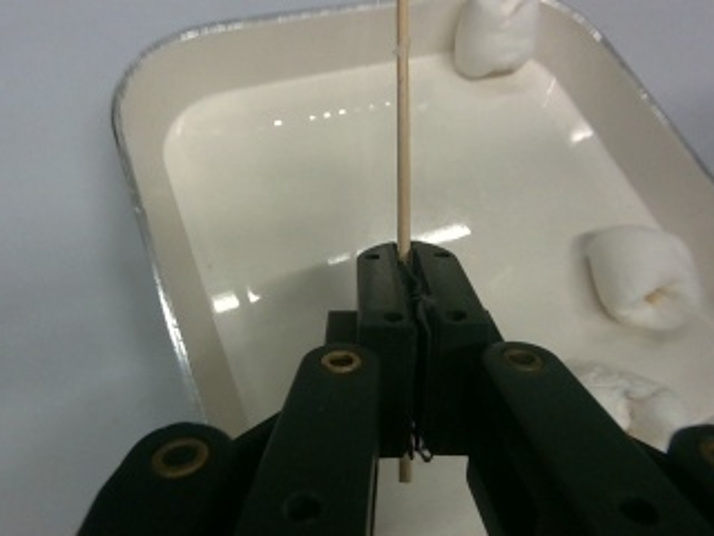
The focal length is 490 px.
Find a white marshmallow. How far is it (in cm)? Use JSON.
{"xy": [496, 27], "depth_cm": 15.6}
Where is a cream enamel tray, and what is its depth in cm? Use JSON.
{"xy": [257, 101], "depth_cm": 14.5}
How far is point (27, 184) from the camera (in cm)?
12.4
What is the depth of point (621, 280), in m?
0.125
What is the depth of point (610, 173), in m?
0.157
